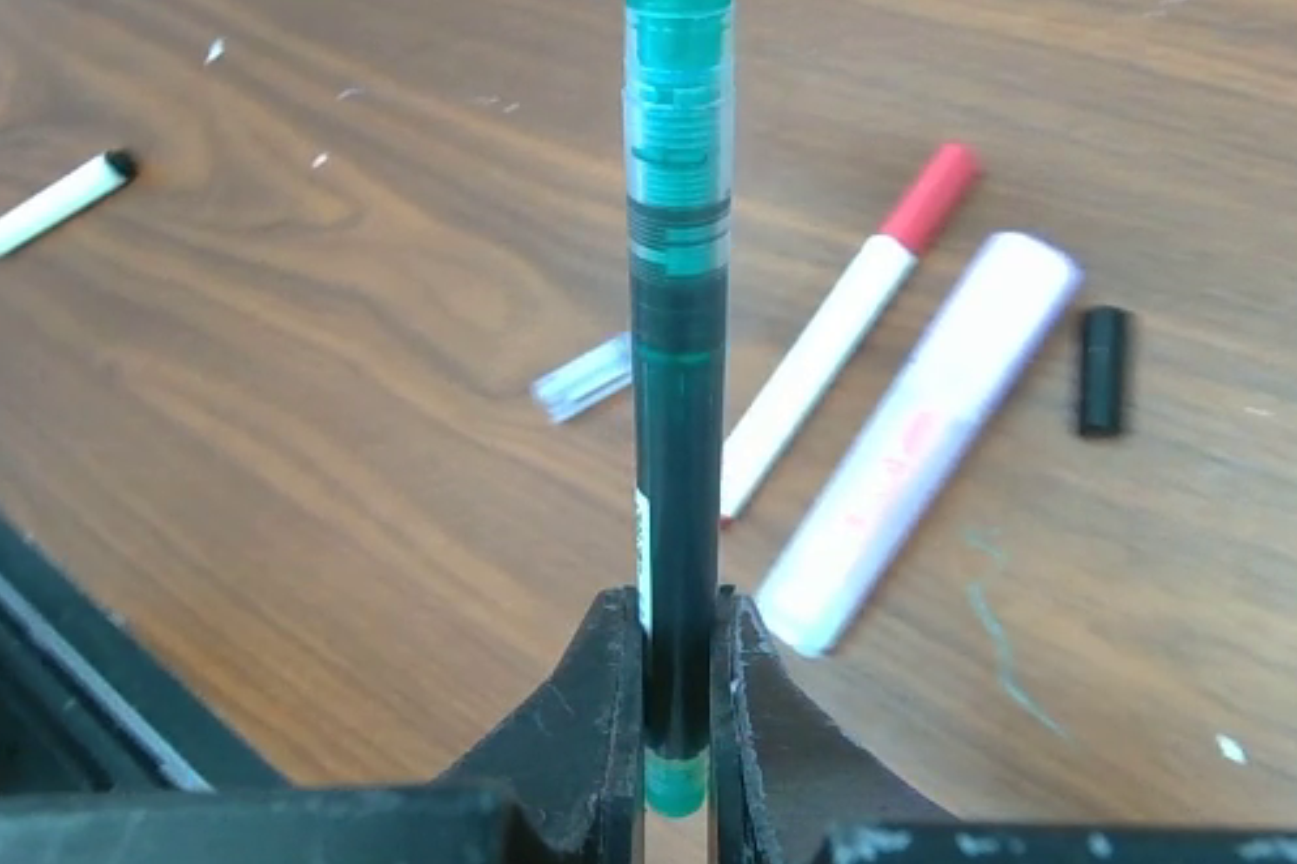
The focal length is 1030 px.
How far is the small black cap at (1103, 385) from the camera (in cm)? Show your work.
Physical span ≈ 3.1 cm
Opposite edges: (1103, 306), (1103, 437)
Span in pixels = 437 − 306 = 131 px
Depth = focal length × physical span / span in pixels = 1030 × 3.1 / 131 = 24.4 cm
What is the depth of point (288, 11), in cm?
40.2
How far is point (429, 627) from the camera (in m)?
0.330
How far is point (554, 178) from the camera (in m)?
0.334
